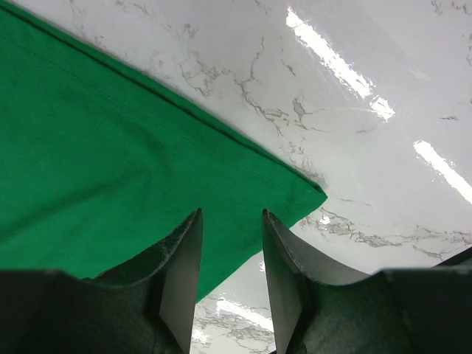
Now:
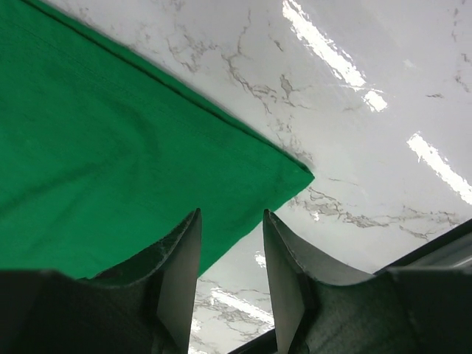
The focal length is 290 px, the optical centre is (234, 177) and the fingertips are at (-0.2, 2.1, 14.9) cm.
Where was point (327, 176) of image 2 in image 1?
[339, 196]
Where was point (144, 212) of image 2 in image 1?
[155, 230]
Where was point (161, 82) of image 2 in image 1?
[173, 104]
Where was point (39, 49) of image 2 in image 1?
[53, 74]
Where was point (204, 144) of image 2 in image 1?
[216, 164]
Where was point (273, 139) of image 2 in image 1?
[285, 161]
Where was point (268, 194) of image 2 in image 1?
[280, 213]
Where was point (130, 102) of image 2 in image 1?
[143, 123]
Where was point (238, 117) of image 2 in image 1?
[251, 138]
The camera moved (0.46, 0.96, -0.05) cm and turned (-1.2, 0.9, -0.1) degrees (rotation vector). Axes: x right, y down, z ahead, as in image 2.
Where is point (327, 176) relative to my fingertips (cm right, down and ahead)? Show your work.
Match in image 1: (339, 196)
Lens distortion: small
With the camera's turn undone = (339, 196) rotated by (1.2, -0.9, 0.1) degrees = (334, 190)
Disparity in y = 190 - 176 = 14 px
Pixels from centre = 190 - 177 = 13 px
Depth = (focal length * move down - pixels from centre * move ahead) / disparity = (290 * 0.96 - 13 * (-0.05)) / 14 = (278.4 - (-0.65)) / 14 = 279.05 / 14 = 19.9 cm
Right of the camera = (x - centre x) * depth / focal length = (327 - 234) * 19.9 / 290 = 6.4 cm
Down from the camera = (y - centre y) * depth / focal length = (176 - 177) * 19.9 / 290 = -0.1 cm
Offset = (right, down, depth) - fingertips = (6.4, -0.1, 19.9) - (-0.2, 2.1, 14.9) = (6.6, -2.2, 5.0) cm
Between the fingers? no
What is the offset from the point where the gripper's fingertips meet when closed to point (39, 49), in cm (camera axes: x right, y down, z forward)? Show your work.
Match in image 1: (53, 74)
Lens distortion: small
With the camera's turn undone = (53, 74) rotated by (1.2, -0.9, 0.1) degrees = (45, 66)
Disparity in y = 66 - 49 = 17 px
Pixels from centre = 66 - 177 = -111 px
Depth = (focal length * move down - pixels from centre * move ahead) / disparity = (290 * 0.96 - (-111) * (-0.05)) / 17 = (278.4 - 5.55) / 17 = 272.85 / 17 = 16.1 cm
Right of the camera ~ -11.0 cm
Down from the camera ~ -7.2 cm
Offset = (right, down, depth) - fingertips = (-11.0, -7.2, 16.1) - (-0.2, 2.1, 14.9) = (-10.8, -9.3, 1.2) cm
Between the fingers? no
